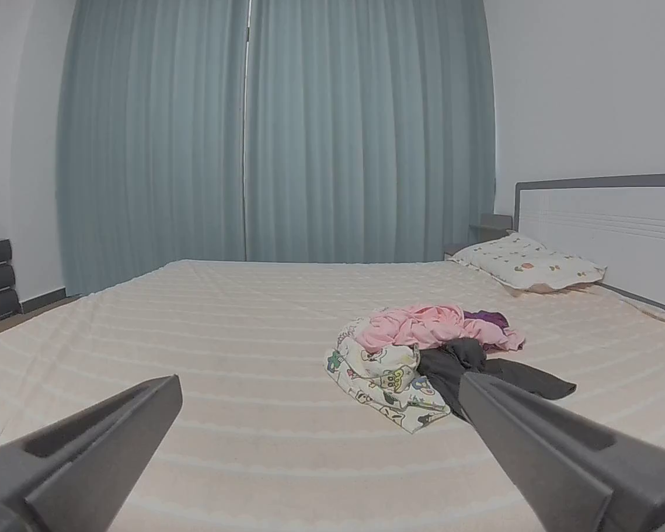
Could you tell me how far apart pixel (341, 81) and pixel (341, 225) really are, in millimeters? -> 944 millimeters.
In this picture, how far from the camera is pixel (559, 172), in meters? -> 1.253 meters.
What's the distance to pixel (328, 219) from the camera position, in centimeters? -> 192.9 centimeters.
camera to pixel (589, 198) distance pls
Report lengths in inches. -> 41.3 inches.
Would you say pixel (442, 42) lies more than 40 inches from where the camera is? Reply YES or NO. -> YES.
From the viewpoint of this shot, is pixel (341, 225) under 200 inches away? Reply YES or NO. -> YES.
